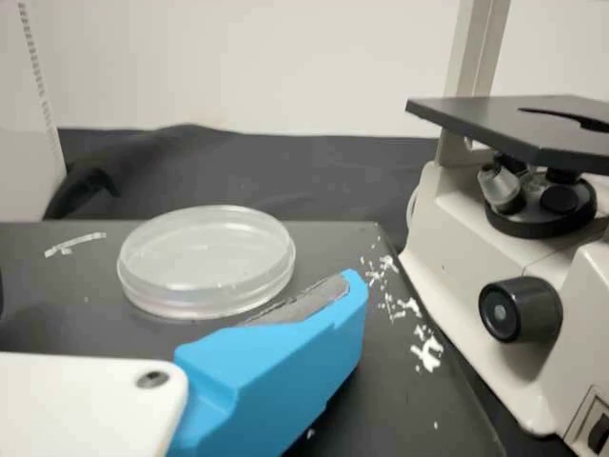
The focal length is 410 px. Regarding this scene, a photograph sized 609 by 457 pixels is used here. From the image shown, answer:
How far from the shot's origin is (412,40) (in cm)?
86.7

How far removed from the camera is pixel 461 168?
38.8 cm

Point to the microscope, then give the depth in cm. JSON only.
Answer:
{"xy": [476, 276], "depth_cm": 34.3}

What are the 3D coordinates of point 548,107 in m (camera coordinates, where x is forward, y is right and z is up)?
(0.340, 0.197, 0.098)

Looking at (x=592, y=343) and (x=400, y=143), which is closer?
(x=592, y=343)

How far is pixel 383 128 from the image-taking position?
0.948 metres

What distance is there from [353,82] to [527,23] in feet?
1.149

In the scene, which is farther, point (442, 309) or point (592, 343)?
point (442, 309)

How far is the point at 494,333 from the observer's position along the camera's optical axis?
0.280 m

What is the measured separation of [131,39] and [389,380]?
98.0 cm

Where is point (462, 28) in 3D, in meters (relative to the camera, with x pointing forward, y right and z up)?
(0.388, 0.146, 0.185)

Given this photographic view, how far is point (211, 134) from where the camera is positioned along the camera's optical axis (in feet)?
3.002

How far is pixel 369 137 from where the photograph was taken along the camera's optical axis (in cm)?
94.7

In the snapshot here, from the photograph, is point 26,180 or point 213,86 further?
point 213,86

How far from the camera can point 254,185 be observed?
668 millimetres

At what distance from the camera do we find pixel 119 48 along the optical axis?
0.905 meters

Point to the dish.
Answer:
[206,257]

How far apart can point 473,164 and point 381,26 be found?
1.931 feet

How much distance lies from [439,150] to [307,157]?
0.443 m
